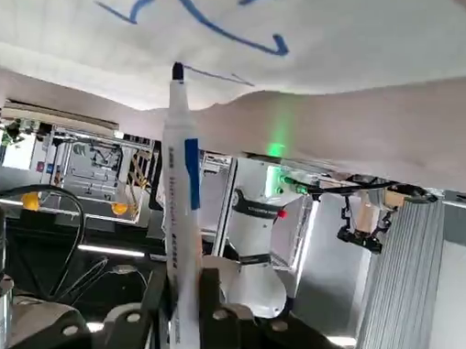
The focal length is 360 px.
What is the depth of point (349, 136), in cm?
27.3
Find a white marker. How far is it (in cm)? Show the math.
Position in the image: (181, 142)
Endpoints: (165, 219), (198, 218)
Apparent size = √((198 − 165)² + (219 − 218)²) = 33 px
Real size ≈ 1.2 cm
Depth = focal length × real size / apparent size = 360 × 1.2 / 33 = 13.1 cm
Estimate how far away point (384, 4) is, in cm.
6.4
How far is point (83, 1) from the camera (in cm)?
8.6
